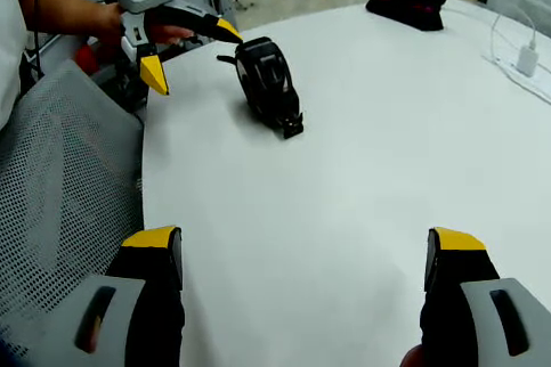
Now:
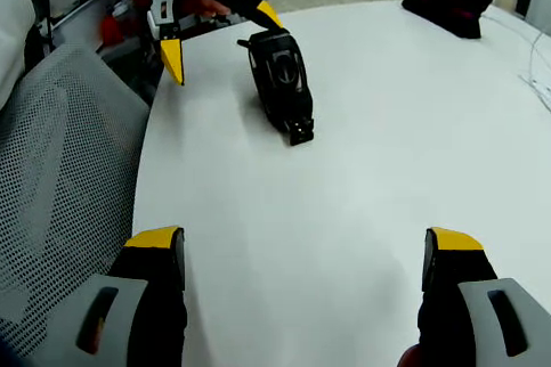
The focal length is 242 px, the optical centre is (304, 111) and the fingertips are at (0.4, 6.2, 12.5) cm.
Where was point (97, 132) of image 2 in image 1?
[95, 151]
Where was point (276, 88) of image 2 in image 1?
[266, 89]
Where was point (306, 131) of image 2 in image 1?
[297, 124]
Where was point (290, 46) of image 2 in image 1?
[274, 51]
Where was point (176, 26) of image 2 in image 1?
[152, 46]
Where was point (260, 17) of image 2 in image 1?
[226, 36]
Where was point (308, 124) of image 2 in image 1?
[298, 118]
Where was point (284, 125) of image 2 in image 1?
[276, 122]
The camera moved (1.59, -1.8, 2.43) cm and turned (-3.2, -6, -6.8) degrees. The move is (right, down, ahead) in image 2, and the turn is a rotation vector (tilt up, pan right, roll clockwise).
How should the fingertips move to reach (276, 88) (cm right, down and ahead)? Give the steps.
In image 1: (266, 89)
Lens distortion: small
Without the rotation = (266, 89) rotated by (3.2, 6, 6.8) degrees = (295, 73)
Shift in x = 295 − 276 = 19 px
Pixels from centre = 295 − 304 = -9 px
Depth = (focal length × move right − pixels from centre × move ahead) ÷ shift = (242 × 1.59 − (-9) × 2.43) ÷ 19 = (384.78 − (-21.87)) ÷ 19 = 406.65 ÷ 19 = 21.4 cm
Right of the camera = (x − centre x) × depth ÷ focal length = (276 − 304) × 21.4 ÷ 242 = -2.5 cm
Down from the camera = (y − centre y) × depth ÷ focal length = (88 − 111) × 21.4 ÷ 242 = -2.0 cm
From the fingertips = (right, down, depth) − fingertips = (-2.5, -2.0, 21.4) − (0.4, 6.2, 12.5) = (-2.9, -8.2, 8.9) cm
If I closed now, would that point be between the fingertips? no
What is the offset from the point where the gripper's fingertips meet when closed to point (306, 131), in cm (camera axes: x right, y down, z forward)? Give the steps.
In image 1: (297, 124)
Lens distortion: small
Without the rotation = (297, 124) rotated by (3.2, 6, 6.8) degrees = (322, 111)
Shift in y = 111 − 131 = -20 px
Pixels from centre = 111 − 111 = 0 px
Depth = (focal length × move down − pixels from centre × move ahead) ÷ shift = (242 × (-1.8) − 0 × 2.43) ÷ (-20) = (-435.6 − 0) ÷ (-20) = -435.6 ÷ (-20) = 21.8 cm
Right of the camera = (x − centre x) × depth ÷ focal length = (306 − 304) × 21.8 ÷ 242 = 0.2 cm
Down from the camera = (y − centre y) × depth ÷ focal length = (131 − 111) × 21.8 ÷ 242 = 1.8 cm
From the fingertips = (right, down, depth) − fingertips = (0.2, 1.8, 21.8) − (0.4, 6.2, 12.5) = (-0.2, -4.4, 9.3) cm
If I closed now, would that point be between the fingertips? no
